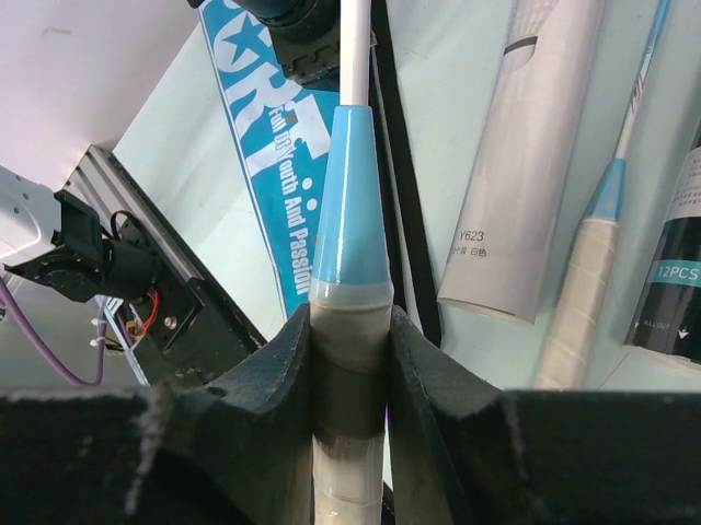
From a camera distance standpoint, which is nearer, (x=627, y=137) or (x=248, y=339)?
(x=627, y=137)

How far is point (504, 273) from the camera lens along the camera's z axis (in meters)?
0.26

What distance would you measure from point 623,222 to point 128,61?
70.9 cm

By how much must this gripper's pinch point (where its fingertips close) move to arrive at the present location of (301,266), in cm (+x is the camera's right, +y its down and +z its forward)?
(-4.9, -1.6, 24.9)

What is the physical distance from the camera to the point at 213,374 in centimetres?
43.4

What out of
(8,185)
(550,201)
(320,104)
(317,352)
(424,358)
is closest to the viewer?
(424,358)

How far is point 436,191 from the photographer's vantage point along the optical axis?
36.8cm

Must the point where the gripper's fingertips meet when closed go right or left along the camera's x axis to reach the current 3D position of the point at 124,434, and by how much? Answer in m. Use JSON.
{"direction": "left", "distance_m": 0.016}

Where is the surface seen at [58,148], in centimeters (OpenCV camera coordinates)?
(-46.6, -18.4, 66.4)

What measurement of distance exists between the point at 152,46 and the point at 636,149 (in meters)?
0.69

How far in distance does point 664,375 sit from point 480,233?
0.463 feet

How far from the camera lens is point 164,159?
1.897ft

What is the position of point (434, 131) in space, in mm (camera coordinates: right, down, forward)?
(71, -120, 384)

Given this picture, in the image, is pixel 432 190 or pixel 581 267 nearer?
pixel 581 267

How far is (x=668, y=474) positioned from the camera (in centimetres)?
3.0

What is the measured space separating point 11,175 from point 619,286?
1.557ft

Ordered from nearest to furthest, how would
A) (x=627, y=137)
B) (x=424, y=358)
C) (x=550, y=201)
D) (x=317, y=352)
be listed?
(x=424, y=358)
(x=317, y=352)
(x=550, y=201)
(x=627, y=137)

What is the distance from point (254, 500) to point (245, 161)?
456 mm

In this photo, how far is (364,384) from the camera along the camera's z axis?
118 mm

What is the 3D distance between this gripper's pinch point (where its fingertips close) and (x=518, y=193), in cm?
17.1

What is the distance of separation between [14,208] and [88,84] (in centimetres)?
39.3

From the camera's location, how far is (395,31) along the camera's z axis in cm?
43.6

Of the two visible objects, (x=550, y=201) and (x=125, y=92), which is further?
(x=125, y=92)

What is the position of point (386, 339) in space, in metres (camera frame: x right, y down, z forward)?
(0.008, 0.020, 0.118)

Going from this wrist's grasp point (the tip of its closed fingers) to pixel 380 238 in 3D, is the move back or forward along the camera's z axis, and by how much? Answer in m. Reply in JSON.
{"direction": "back", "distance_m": 0.035}

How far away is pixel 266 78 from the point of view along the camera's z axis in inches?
19.60

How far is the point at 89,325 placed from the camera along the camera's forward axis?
0.56 metres
